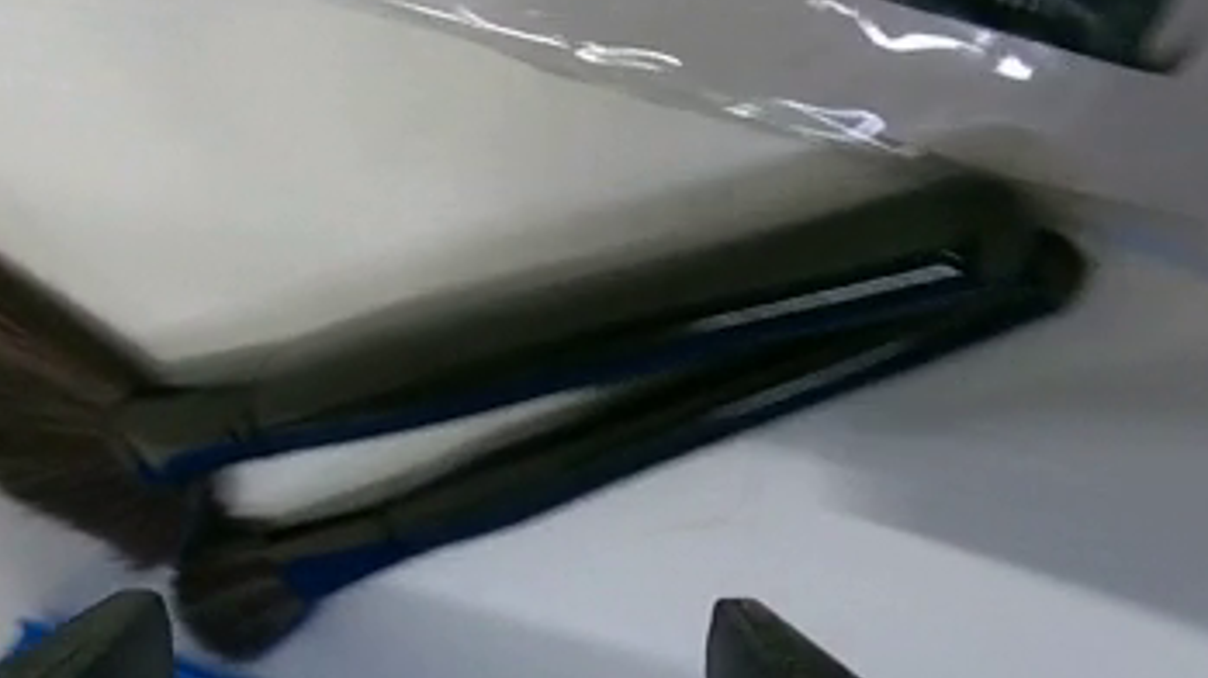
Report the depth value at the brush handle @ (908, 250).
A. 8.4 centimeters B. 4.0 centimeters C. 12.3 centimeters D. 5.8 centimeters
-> C
